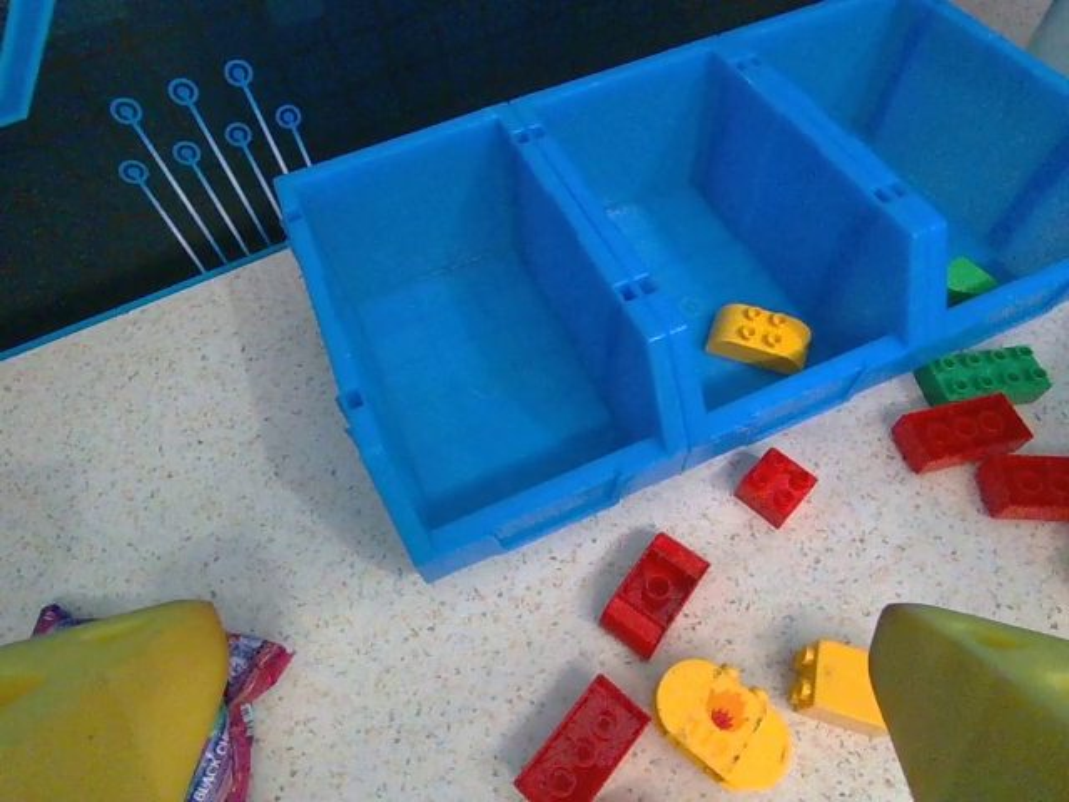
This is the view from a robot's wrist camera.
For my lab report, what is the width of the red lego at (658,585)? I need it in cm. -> 3.2 cm
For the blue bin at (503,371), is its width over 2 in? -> yes
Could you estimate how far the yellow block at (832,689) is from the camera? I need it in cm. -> 29.8 cm
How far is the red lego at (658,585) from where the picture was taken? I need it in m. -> 0.344 m
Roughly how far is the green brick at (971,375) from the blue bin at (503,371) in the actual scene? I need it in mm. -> 291 mm
